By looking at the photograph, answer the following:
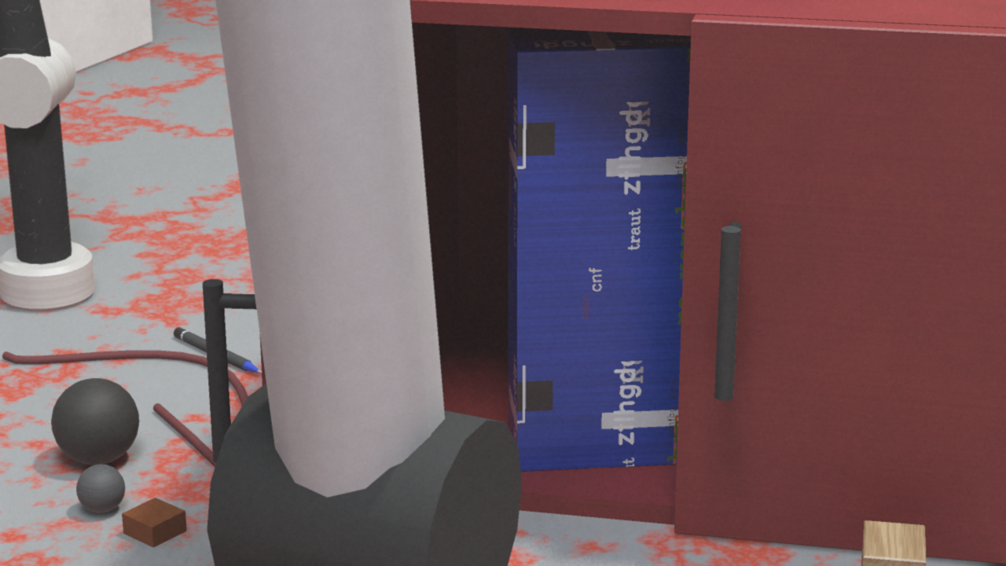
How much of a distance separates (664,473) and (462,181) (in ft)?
1.011

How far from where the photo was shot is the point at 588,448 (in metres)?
1.283

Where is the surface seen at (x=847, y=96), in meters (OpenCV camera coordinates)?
(0.190, -0.103, 1.112)

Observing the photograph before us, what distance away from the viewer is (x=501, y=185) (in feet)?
4.842

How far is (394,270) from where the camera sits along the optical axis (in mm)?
833

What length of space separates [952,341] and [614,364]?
8.62 inches

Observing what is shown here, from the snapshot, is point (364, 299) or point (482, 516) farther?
point (482, 516)

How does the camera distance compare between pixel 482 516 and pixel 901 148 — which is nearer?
pixel 482 516

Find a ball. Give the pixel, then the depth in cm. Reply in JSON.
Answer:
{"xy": [95, 421], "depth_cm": 129.2}

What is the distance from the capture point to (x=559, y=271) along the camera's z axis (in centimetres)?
123.7

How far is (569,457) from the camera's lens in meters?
1.285

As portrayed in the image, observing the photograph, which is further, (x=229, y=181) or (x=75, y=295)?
(x=229, y=181)

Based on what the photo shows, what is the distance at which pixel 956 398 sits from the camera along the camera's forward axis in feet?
3.819

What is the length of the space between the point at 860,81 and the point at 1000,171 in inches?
3.63

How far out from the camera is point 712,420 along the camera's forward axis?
120.0 cm

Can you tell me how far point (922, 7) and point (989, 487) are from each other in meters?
0.283

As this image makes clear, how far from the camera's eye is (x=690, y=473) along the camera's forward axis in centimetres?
121.5

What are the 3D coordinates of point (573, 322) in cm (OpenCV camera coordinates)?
(4.4, 2.5, 125.0)
